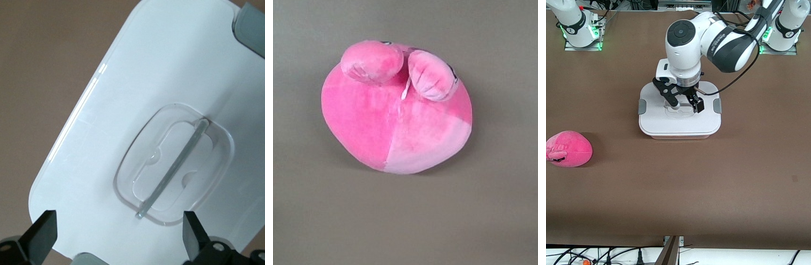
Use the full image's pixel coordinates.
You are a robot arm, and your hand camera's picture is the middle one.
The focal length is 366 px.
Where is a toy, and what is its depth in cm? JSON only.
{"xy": [397, 120], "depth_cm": 37.5}
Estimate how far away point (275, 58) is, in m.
0.505
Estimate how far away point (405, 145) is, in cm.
39.8
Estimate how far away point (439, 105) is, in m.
0.384
